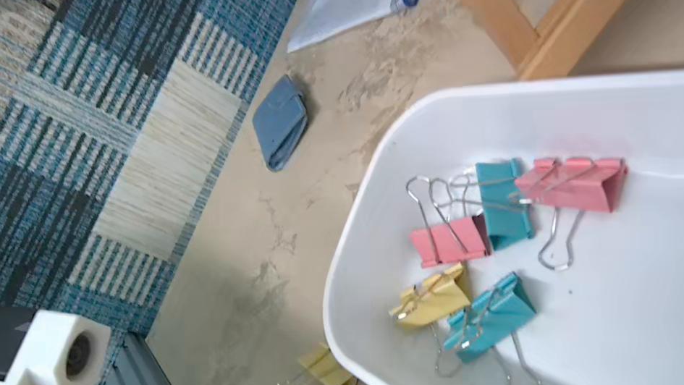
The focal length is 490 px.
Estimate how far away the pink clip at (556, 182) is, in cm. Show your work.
True size ≈ 5.6 cm
Endpoints: (516, 180), (621, 186)
Size in the image = √((621 − 516)² + (186 − 180)²) = 105 px
Distance = focal length × true size ÷ size in the image = 490 × 5.6 ÷ 105 = 26.1 cm
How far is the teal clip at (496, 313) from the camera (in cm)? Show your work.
True size ≈ 5.6 cm
Endpoints: (446, 349), (525, 294)
Size in the image = √((525 − 446)² + (349 − 294)²) = 96 px
Distance = focal length × true size ÷ size in the image = 490 × 5.6 ÷ 96 = 28.6 cm
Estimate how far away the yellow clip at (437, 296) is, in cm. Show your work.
True size ≈ 5.3 cm
Endpoints: (394, 317), (467, 282)
Size in the image = √((467 − 394)² + (317 − 282)²) = 81 px
Distance = focal length × true size ÷ size in the image = 490 × 5.3 ÷ 81 = 32.1 cm
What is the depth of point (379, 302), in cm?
32.1
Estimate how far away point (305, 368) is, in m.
0.380
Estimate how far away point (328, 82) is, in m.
0.529
